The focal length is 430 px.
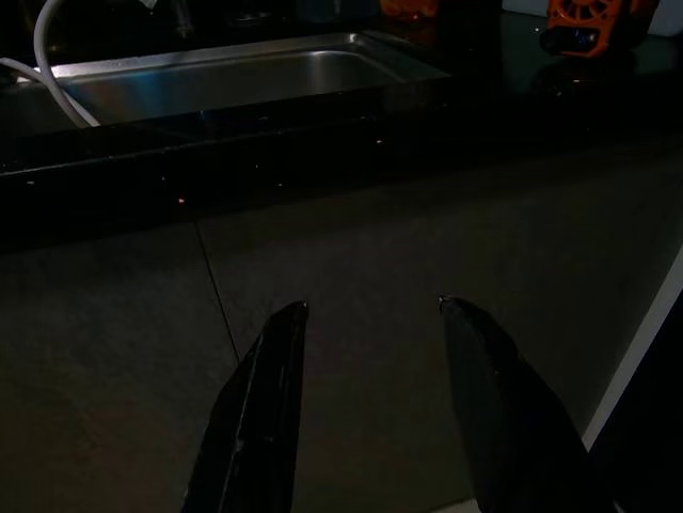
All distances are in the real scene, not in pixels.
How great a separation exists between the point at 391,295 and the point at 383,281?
0.022 m

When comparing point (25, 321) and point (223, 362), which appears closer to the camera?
point (25, 321)

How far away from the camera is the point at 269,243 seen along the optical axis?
365 millimetres

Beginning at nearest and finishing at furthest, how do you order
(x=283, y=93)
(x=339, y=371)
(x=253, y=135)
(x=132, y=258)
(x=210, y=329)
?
1. (x=253, y=135)
2. (x=132, y=258)
3. (x=210, y=329)
4. (x=339, y=371)
5. (x=283, y=93)

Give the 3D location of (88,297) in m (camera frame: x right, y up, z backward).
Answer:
(-0.200, -0.040, -0.346)

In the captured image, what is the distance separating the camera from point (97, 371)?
39.1 centimetres

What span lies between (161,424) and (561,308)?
0.475 m

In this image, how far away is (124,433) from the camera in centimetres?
44.6

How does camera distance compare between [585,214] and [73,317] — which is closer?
[73,317]

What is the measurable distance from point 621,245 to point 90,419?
58.9cm

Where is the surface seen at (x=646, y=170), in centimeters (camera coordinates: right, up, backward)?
(30.5, 7.6, -43.1)

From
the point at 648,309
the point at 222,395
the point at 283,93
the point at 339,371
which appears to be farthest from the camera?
the point at 283,93

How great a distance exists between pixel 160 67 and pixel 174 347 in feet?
1.467

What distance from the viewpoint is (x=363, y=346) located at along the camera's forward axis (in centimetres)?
47.1

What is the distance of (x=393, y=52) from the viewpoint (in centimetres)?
56.8

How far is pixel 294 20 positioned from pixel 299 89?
124 millimetres

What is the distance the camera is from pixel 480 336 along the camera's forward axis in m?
0.088

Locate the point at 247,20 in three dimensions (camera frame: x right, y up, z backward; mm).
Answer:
(-148, 363, -699)

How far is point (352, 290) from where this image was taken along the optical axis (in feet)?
1.378

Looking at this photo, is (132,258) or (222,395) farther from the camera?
(132,258)

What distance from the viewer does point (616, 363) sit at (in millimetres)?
645

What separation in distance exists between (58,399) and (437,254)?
377 millimetres

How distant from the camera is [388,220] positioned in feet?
1.259
